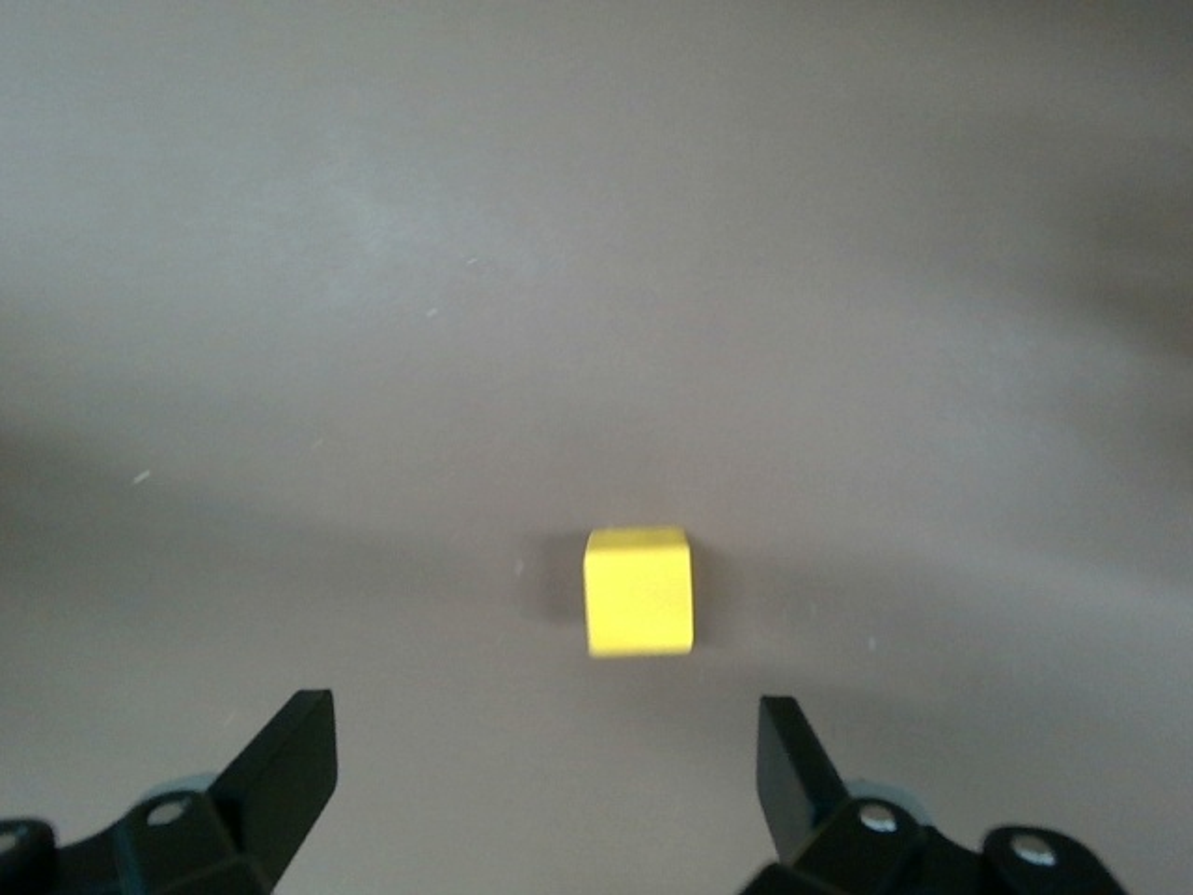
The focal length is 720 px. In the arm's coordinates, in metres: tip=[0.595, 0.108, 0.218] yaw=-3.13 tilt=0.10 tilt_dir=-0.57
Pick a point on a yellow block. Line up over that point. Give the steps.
Yellow block: at (636, 567)
Going straight down, the gripper lands at: (607, 551)
Error right in the picture ≈ 0.014 m
Error up in the picture ≈ -0.007 m
Picture right, in the arm's axes = (cos(yaw), sin(yaw)) = (cos(-3.13), sin(-3.13)) = (-1.000, -0.012)
Picture up, in the arm's axes = (-sin(yaw), cos(yaw)) = (0.012, -1.000)
Move = error right × picture right + error up × picture up = 0.014 × (-1.000, -0.012) + (-0.007) × (0.012, -1.000) = (-0.014, 0.007) m
Goal = tip + move = (0.595, 0.108) + (-0.014, 0.007) = (0.581, 0.115) m
Distance to move = √((-0.014)² + 0.007²) = 0.016 m
Lined up before moving (within 0.02 m)? 0.016 < 0.02, so yes
